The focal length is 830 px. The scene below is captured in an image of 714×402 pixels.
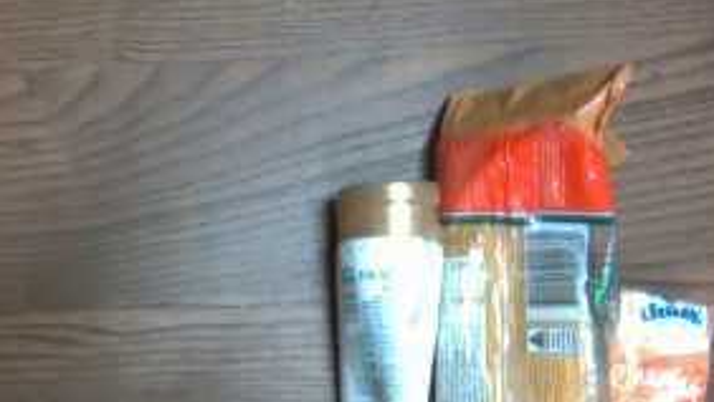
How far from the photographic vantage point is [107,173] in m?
0.403

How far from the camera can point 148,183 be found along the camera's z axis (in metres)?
0.406

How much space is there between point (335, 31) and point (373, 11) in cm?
2.3

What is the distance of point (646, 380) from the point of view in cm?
41.2

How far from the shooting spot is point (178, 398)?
0.396 m

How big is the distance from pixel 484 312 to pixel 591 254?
0.168 feet

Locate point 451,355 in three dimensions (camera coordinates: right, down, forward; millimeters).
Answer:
(41, 71, 391)

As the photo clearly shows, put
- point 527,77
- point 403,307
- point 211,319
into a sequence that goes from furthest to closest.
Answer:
1. point 527,77
2. point 211,319
3. point 403,307

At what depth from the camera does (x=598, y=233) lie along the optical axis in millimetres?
383

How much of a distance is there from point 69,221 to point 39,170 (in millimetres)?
30

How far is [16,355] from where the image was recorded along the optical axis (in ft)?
1.253

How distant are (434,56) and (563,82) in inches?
2.66

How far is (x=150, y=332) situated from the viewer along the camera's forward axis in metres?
0.397

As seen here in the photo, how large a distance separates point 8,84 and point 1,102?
10 mm

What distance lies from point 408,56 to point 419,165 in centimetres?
5.7

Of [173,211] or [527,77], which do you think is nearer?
[173,211]

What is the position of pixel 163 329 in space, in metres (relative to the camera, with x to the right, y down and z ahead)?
(-0.096, 0.064, 0.398)

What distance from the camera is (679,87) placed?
469 millimetres

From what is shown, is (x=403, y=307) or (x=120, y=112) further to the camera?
(x=120, y=112)

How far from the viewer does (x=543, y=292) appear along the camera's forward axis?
38.7 cm

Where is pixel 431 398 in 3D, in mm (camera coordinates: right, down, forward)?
(33, 91, 390)

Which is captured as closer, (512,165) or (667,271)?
(512,165)

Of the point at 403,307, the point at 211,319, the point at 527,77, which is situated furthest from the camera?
the point at 527,77
